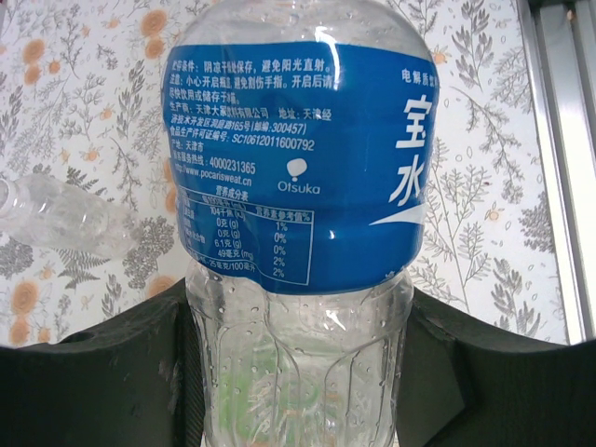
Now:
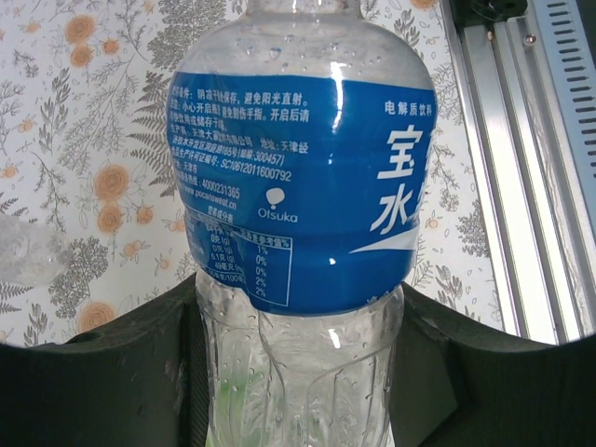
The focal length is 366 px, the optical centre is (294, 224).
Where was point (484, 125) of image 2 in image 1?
[557, 113]
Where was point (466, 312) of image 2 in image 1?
[524, 308]
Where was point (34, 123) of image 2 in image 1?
[113, 111]
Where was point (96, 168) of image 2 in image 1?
[165, 152]
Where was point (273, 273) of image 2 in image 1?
moved
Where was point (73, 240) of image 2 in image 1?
[144, 219]
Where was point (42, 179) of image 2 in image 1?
[119, 162]
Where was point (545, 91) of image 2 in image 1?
out of view
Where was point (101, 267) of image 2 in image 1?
[168, 244]
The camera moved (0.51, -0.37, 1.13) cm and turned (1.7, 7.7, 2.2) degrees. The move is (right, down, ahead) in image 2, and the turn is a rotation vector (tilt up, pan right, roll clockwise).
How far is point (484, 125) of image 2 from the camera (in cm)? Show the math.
Same point in image 1: (557, 113)
Lens distortion: small
Without the rotation = (557, 113) rotated by (-1.7, -7.7, -2.2) degrees = (483, 125)
Shift in x = 483 - 484 = -1 px, too small to triangulate
Depth by eye: about 35.4 cm
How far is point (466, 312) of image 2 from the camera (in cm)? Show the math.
Same point in image 1: (524, 308)
Lens distortion: small
Without the rotation = (524, 308) rotated by (-1.7, -7.7, -2.2) degrees = (465, 306)
Shift in y = 306 - 312 = -6 px, too small to triangulate
Depth by eye: about 31.8 cm
